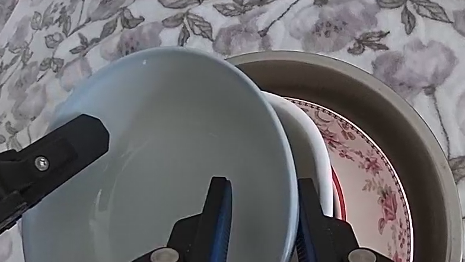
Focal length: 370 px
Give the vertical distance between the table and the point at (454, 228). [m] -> It's 0.059 meters up.
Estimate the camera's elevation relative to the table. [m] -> It's 0.250 meters up.
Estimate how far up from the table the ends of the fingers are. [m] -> The tips are 0.126 meters up.
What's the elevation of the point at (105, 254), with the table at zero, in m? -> Its height is 0.129 meters.
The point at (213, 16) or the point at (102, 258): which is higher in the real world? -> It's the point at (102, 258).
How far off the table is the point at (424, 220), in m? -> Its height is 0.054 meters.
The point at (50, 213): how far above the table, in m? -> It's 0.149 meters up.
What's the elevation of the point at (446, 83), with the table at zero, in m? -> Its height is 0.000 meters.
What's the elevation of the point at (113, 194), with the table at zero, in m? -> Its height is 0.131 meters.
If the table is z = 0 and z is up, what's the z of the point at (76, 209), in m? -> Its height is 0.140 meters.
